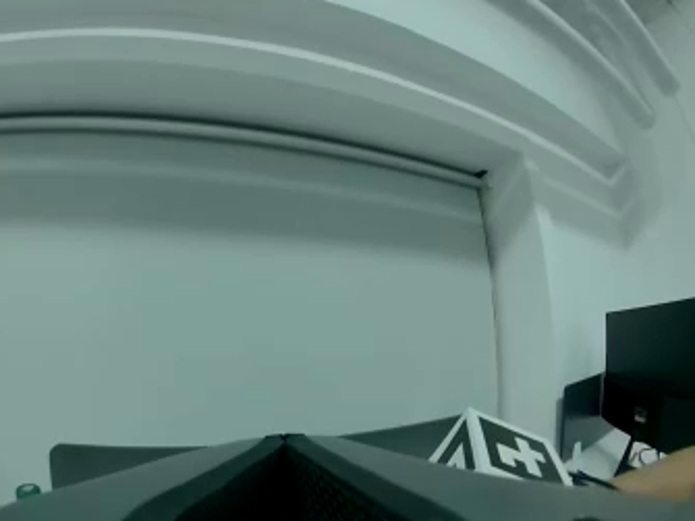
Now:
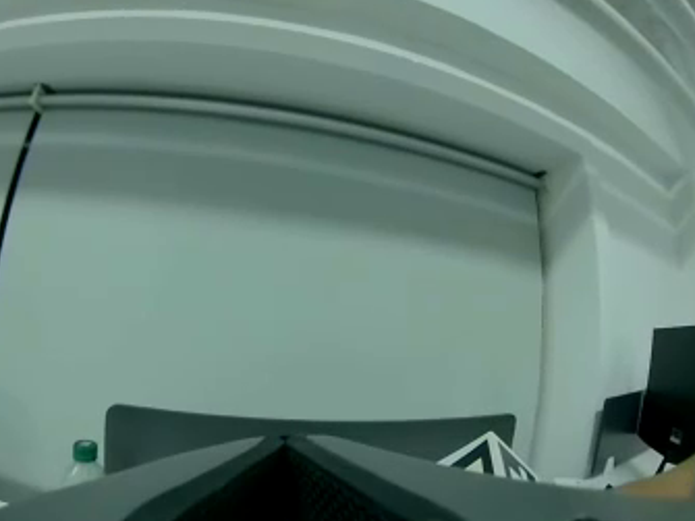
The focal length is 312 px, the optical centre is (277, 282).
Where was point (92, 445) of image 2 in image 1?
[34, 488]
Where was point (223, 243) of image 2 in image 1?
[167, 265]
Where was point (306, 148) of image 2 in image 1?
[248, 163]
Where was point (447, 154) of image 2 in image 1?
[389, 161]
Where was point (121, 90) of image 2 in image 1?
[58, 111]
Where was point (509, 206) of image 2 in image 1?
[453, 207]
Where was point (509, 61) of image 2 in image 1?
[447, 66]
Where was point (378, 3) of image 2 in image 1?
[315, 14]
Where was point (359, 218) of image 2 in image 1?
[305, 231]
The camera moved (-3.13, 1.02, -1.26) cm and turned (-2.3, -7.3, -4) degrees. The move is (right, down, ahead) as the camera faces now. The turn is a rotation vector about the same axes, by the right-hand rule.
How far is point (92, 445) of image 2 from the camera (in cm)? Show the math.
In image 1: (34, 488)
Lens distortion: too large to triangulate
Depth by eye ≈ 35.6 cm
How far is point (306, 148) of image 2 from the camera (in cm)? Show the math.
In image 1: (248, 163)
Lens distortion: too large to triangulate
Depth by eye ≈ 86.8 cm
